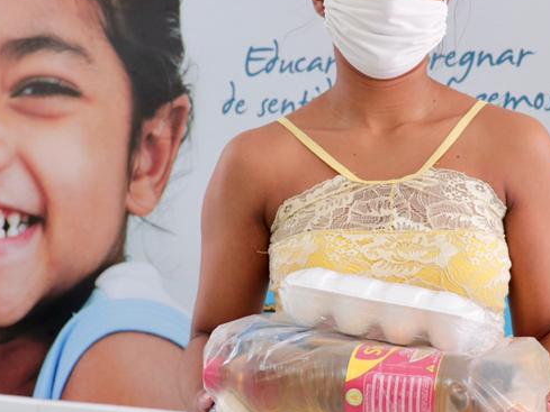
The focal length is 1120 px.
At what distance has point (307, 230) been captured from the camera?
4.16ft

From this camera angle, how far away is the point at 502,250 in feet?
4.06

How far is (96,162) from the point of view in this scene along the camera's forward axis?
129 inches

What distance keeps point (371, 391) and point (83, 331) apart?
2413 mm

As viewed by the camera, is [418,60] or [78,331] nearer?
[418,60]

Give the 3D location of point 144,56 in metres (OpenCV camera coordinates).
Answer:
(-0.37, -0.43, 3.22)

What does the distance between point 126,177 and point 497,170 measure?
2.07 metres

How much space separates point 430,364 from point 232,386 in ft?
0.67

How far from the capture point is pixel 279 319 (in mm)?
1169

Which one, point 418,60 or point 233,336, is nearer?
point 233,336

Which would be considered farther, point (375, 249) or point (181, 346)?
point (181, 346)

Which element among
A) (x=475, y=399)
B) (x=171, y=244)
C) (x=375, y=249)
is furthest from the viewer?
(x=171, y=244)

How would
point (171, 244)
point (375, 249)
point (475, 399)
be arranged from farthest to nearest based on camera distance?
point (171, 244), point (375, 249), point (475, 399)

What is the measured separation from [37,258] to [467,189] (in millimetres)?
2314

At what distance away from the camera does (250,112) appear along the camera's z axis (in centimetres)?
310

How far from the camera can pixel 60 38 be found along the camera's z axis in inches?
131

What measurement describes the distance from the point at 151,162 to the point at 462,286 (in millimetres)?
2120

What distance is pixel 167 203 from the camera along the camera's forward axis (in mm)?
3204

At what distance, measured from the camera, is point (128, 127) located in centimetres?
323

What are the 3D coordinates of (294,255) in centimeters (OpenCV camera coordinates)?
(2, 6, 125)

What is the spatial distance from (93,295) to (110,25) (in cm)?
79

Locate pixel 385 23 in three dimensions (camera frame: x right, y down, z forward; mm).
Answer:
(128, -213, 1306)

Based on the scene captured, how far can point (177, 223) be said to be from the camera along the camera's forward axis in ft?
10.4
